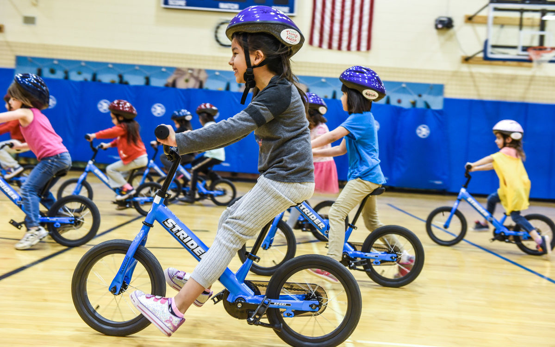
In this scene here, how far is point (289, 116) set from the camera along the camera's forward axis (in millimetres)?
2168

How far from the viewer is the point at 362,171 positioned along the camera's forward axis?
3520 millimetres

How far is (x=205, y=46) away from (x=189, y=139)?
381 inches

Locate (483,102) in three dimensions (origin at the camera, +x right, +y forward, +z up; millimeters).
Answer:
(5132, 10859, 1764)

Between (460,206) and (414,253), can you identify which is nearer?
(414,253)

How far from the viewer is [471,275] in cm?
421

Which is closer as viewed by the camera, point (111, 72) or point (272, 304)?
point (272, 304)

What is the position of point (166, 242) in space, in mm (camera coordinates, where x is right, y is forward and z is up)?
(-1173, 4602, -728)

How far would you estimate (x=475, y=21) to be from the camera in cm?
1102

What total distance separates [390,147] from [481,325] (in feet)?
26.5

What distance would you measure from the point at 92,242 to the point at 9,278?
1.25 meters

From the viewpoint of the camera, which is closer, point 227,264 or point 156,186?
point 227,264

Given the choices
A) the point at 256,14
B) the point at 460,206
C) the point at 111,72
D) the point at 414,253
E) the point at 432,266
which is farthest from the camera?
the point at 111,72

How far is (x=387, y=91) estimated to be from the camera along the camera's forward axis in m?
11.1

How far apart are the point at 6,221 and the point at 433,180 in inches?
352

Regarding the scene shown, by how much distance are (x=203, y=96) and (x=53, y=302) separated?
26.8 feet

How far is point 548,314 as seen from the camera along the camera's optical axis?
327 centimetres

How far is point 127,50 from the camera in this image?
11.0m

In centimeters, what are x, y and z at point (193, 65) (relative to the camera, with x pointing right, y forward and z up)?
(-214, 1107, 274)

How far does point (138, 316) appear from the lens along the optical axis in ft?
7.84

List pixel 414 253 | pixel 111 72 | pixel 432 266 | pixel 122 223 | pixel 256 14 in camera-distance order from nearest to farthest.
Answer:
pixel 256 14, pixel 414 253, pixel 432 266, pixel 122 223, pixel 111 72

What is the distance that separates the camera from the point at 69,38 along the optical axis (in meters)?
11.0

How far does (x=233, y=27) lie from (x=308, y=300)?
148cm
